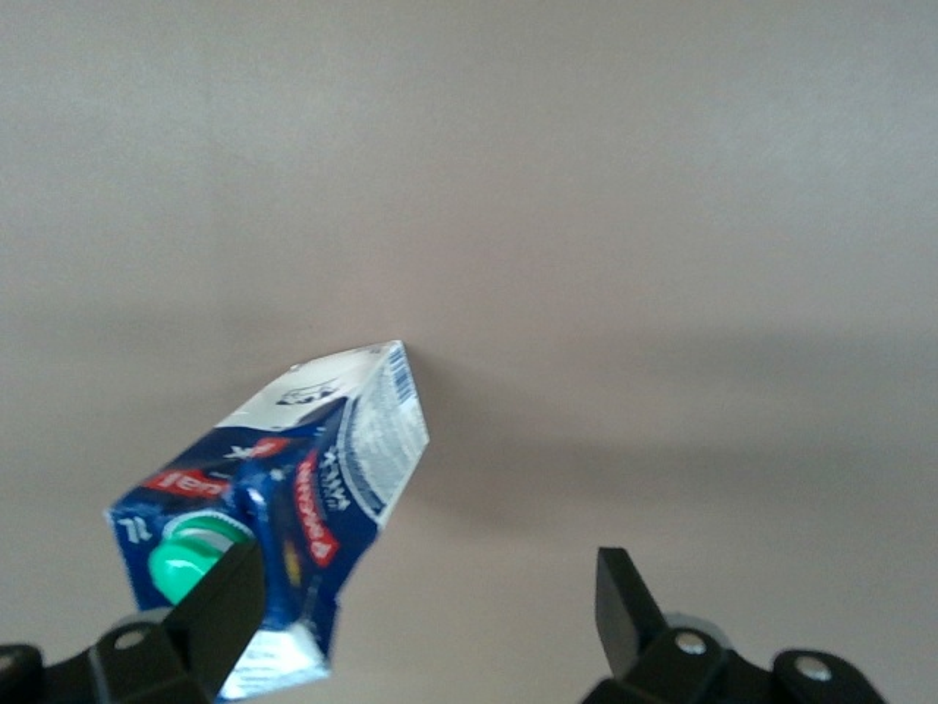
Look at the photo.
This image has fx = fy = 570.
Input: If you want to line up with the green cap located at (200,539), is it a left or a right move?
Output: left
